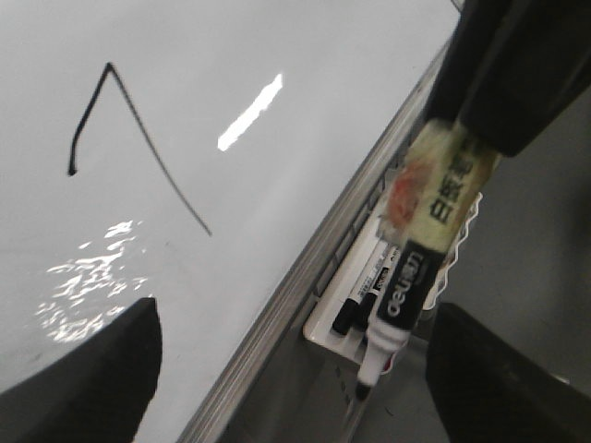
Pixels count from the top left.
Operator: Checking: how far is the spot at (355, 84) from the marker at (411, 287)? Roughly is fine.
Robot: 21 cm
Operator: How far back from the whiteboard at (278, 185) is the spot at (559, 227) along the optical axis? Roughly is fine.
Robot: 106 cm
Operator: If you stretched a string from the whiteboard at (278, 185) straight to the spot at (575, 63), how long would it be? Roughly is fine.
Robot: 18 cm
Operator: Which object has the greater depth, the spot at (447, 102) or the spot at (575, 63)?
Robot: The spot at (447, 102)
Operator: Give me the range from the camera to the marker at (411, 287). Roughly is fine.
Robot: 15 cm
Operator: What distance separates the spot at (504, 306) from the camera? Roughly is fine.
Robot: 119 cm
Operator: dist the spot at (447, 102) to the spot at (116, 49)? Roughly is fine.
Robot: 17 cm
